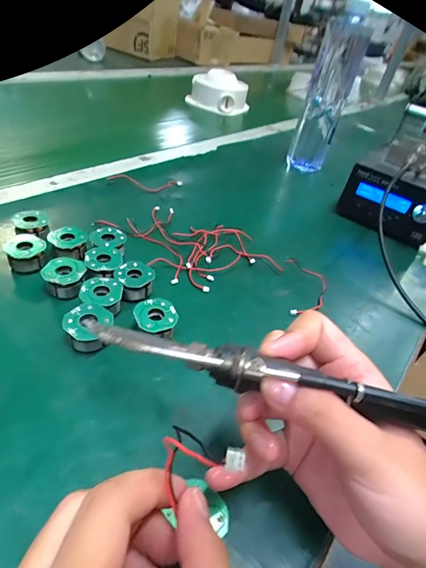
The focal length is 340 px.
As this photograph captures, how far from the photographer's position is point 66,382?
0.717ft

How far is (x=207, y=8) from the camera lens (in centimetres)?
104.0

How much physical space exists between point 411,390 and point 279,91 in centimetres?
146.0

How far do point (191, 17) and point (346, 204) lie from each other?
96.5cm

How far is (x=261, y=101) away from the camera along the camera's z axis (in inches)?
64.08

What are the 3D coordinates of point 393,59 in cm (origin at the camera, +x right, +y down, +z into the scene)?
(63.9, -79.3, 119.7)

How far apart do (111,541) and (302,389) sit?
0.276 feet

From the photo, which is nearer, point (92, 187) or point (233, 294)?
point (233, 294)

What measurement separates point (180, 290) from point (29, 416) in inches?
5.88

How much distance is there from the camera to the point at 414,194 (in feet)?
1.33

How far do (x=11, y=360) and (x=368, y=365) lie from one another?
220 mm

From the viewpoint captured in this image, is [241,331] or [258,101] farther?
[258,101]

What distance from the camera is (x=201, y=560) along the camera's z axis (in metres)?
0.11

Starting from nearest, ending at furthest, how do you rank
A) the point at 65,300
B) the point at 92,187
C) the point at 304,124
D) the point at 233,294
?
the point at 65,300 < the point at 233,294 < the point at 92,187 < the point at 304,124

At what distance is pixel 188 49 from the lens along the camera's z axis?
1.10 metres

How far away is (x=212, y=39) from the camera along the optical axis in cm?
112.8

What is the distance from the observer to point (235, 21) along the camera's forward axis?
55.12 inches

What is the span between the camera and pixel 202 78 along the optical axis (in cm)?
78.2

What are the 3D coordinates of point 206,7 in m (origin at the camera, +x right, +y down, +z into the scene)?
(-0.020, -0.849, 1.038)

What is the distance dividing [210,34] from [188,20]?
3.63 inches

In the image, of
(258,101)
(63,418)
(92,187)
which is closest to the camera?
(63,418)

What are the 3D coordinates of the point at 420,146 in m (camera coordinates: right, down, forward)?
(0.283, -0.188, 0.461)
